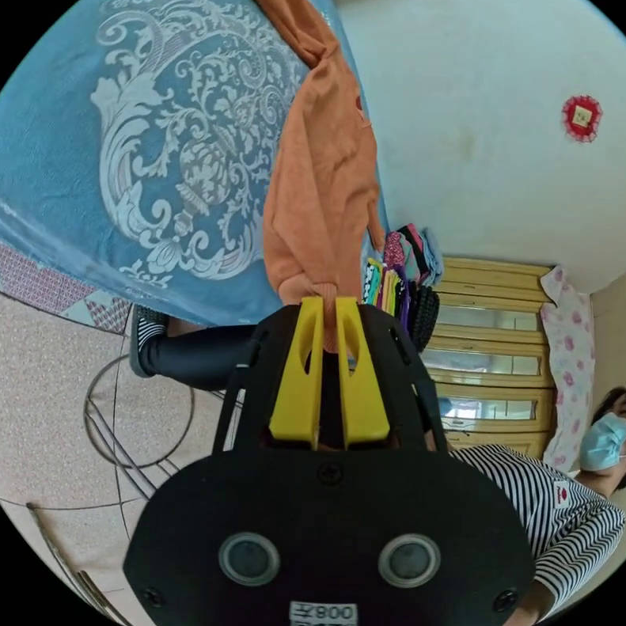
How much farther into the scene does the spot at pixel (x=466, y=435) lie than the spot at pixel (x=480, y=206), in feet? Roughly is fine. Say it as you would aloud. one foot
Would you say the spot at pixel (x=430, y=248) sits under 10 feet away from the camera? yes
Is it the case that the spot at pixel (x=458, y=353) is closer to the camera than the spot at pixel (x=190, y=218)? no
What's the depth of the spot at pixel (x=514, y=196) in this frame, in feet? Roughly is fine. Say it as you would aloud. three feet
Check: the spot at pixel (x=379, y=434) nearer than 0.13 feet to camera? no
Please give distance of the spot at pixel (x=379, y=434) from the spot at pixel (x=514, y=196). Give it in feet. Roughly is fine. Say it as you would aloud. six feet
